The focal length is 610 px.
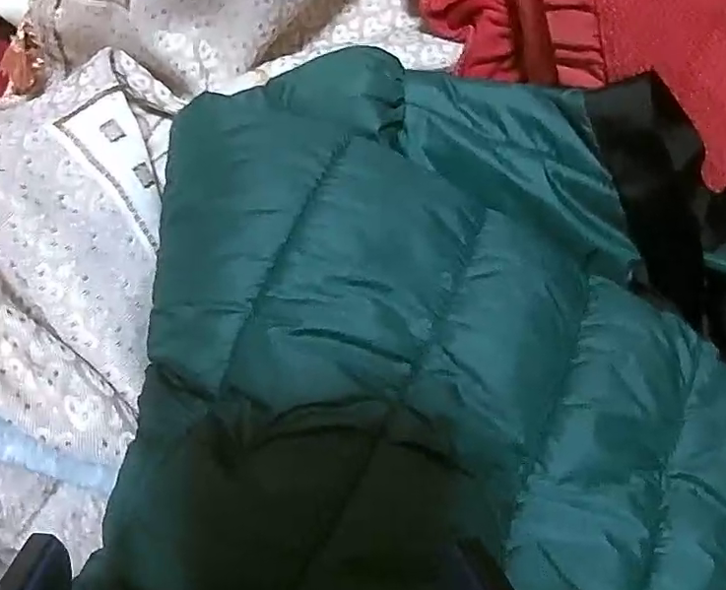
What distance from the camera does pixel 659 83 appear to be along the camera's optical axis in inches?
7.49

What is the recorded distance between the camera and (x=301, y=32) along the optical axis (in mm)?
263

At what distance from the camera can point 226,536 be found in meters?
0.141

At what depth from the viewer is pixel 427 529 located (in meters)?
0.149

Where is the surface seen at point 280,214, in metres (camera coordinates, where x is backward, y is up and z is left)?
(-0.185, 0.025, 0.025)

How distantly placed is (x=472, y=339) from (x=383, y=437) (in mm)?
42

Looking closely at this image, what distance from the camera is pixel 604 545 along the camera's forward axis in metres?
0.161

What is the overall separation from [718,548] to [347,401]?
139mm

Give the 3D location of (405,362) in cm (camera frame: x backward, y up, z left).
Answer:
(-17.3, -1.9, -1.2)

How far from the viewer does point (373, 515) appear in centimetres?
14.8

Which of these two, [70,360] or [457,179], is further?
[457,179]

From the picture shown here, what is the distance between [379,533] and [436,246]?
3.53 inches

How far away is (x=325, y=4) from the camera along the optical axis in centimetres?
25.9

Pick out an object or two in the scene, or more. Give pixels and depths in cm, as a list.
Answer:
- dark green quilted puffer jacket [410,386]: 17.0 cm
- cream patterned garment [26,219]: 17.8 cm

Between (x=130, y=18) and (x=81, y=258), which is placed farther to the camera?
(x=130, y=18)

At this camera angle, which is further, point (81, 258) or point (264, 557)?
point (81, 258)

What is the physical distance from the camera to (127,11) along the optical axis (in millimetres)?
233

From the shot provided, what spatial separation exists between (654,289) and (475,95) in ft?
0.324
